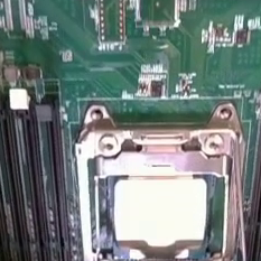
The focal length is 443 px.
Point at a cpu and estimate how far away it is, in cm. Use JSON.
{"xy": [159, 211], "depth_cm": 20.4}
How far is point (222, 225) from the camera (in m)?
0.213
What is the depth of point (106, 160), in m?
0.196
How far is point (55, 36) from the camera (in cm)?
18.1
